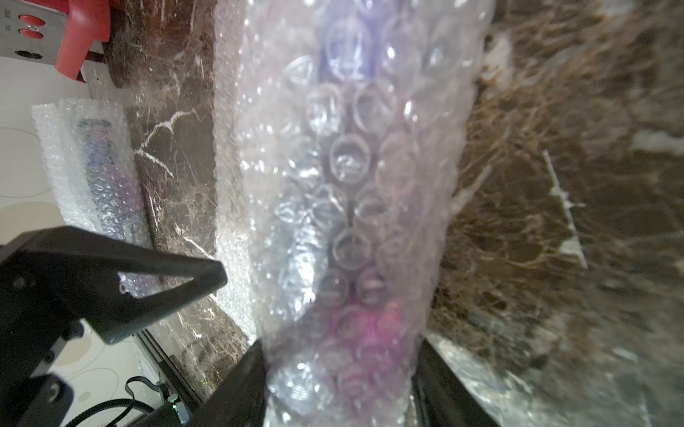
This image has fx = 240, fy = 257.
The wrapped bottle at (107, 185) is on the left or the right of the end effector? -> Left.
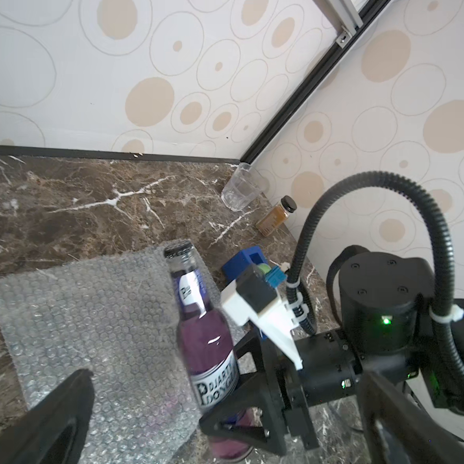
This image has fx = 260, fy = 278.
The purple wine bottle at (205, 337) is on the left or the right of the end effector? -> Left.
